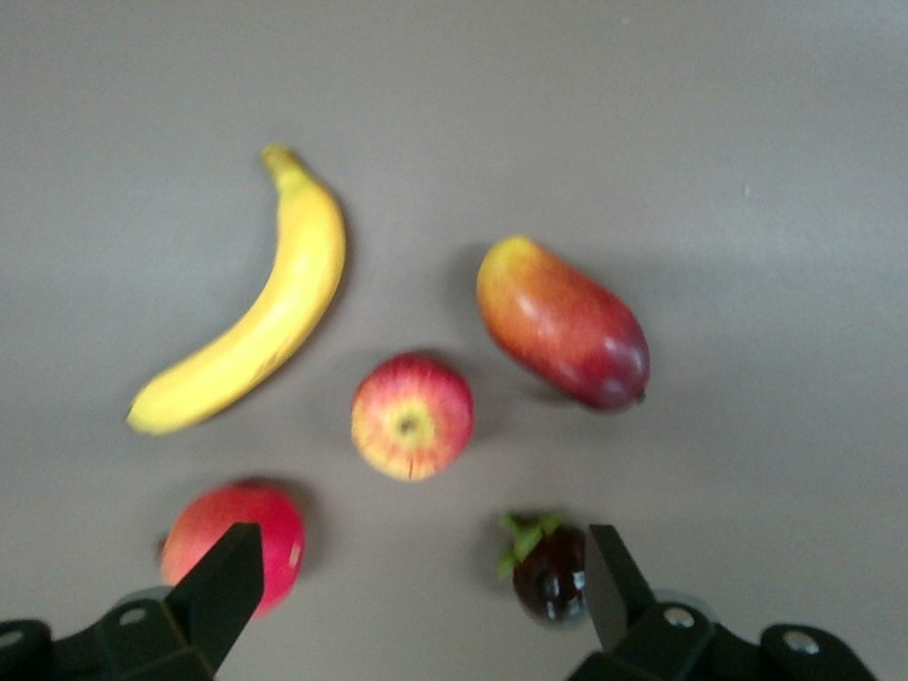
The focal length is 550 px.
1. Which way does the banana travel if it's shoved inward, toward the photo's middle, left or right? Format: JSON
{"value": "right"}
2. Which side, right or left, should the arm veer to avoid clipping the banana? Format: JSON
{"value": "right"}
